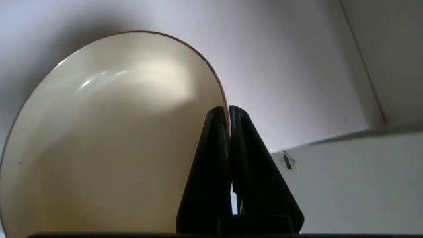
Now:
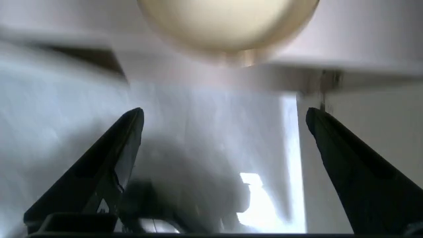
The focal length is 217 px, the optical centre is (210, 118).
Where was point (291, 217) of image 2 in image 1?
out of view
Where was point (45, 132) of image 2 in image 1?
out of view
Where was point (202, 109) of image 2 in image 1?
hidden
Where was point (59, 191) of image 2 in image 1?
on the gripper
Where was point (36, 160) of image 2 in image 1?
out of view
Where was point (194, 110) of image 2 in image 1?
hidden
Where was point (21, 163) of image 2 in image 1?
out of view
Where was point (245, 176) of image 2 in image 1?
out of view
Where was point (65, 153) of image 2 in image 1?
out of view
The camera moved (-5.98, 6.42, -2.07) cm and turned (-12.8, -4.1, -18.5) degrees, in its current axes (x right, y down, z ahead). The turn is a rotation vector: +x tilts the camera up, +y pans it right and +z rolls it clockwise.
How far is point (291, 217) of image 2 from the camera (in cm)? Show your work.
In image 1: out of view, so can't triangulate
Depth ≈ 65.1 cm
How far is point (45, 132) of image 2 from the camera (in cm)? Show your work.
In image 1: out of view, so can't triangulate
Depth ≈ 60.5 cm
